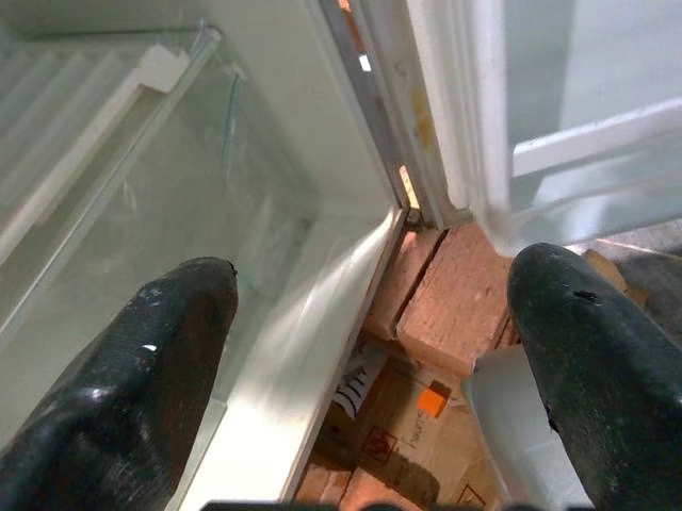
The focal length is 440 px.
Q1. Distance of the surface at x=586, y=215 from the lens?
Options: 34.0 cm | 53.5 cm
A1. 34.0 cm

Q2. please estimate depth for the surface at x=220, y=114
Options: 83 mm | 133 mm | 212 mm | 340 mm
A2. 340 mm

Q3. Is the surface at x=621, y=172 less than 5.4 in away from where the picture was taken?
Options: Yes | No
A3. No

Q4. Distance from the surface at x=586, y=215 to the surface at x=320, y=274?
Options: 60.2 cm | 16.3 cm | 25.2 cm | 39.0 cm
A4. 25.2 cm

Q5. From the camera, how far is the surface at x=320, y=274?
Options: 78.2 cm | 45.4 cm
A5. 45.4 cm

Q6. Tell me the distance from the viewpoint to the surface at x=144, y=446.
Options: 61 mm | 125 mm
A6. 61 mm

